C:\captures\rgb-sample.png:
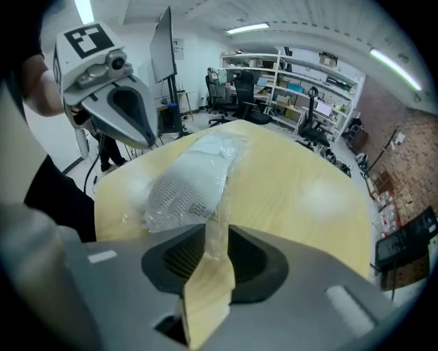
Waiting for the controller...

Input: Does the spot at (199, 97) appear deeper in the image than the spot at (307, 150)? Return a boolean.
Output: True
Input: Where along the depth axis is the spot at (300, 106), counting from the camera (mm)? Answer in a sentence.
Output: The spot at (300, 106) has a depth from the camera of 2660 mm.
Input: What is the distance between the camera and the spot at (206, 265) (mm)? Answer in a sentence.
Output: From the lens, the spot at (206, 265) is about 104 mm away.
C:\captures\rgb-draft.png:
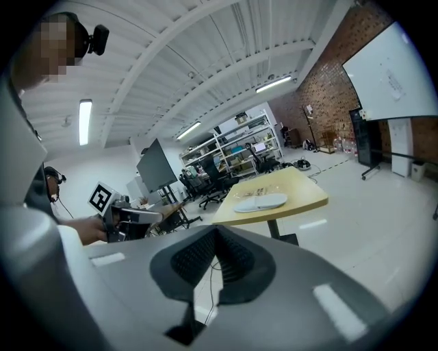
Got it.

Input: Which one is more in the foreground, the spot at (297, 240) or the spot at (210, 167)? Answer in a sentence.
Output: Between the spot at (297, 240) and the spot at (210, 167), the one more in the foreground is the spot at (297, 240).
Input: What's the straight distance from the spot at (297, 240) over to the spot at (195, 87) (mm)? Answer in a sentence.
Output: The distance separating the spot at (297, 240) and the spot at (195, 87) is roughly 3330 mm.
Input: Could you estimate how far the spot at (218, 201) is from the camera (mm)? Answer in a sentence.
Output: The spot at (218, 201) sits 2595 mm from the camera.
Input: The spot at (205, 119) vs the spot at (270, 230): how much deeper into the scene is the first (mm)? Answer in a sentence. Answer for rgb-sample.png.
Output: The spot at (205, 119) is farther from the camera than the spot at (270, 230) by 2291 mm.
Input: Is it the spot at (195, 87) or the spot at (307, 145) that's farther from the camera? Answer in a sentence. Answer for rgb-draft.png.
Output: Between the spot at (195, 87) and the spot at (307, 145), the one lying at greater depth is the spot at (307, 145).
